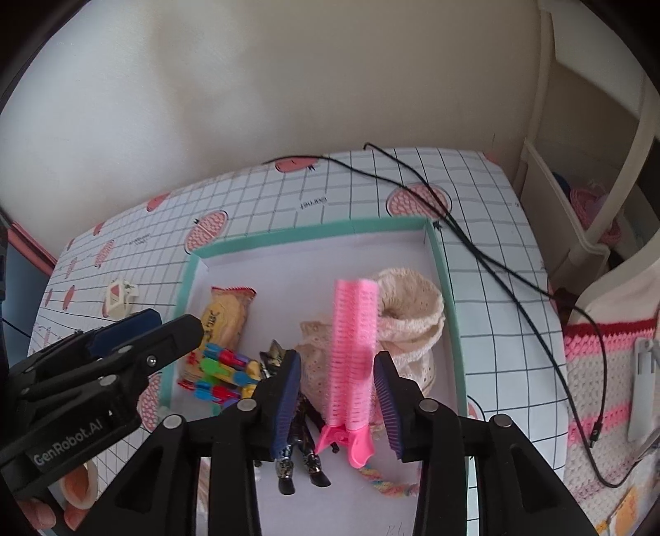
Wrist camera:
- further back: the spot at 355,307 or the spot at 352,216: The spot at 352,216
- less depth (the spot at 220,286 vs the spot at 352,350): The spot at 352,350
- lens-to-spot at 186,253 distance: 28.1 centimetres
